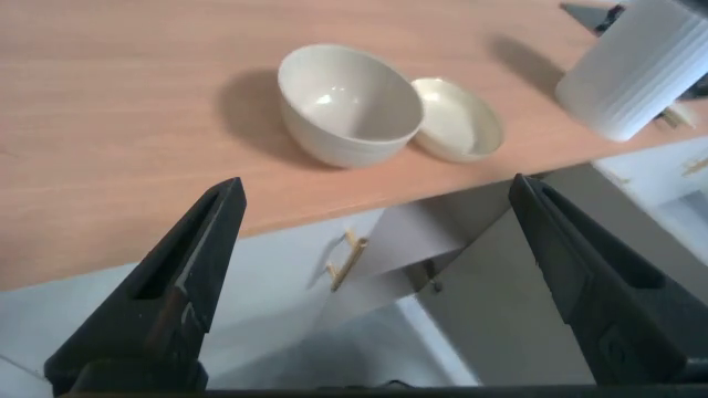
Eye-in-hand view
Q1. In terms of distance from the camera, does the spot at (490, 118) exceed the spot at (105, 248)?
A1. yes

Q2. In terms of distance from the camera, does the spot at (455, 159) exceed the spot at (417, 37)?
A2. no

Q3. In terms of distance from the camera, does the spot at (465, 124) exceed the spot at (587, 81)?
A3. no

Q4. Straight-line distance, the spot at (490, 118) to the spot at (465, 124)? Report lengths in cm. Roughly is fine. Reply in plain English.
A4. A string stretched from the spot at (490, 118) to the spot at (465, 124) would measure 3 cm.

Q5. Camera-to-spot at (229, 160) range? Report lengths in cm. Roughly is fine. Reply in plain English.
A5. The spot at (229, 160) is at a depth of 31 cm.

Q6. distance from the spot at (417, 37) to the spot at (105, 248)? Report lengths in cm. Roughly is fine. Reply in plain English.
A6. A string stretched from the spot at (417, 37) to the spot at (105, 248) would measure 55 cm.

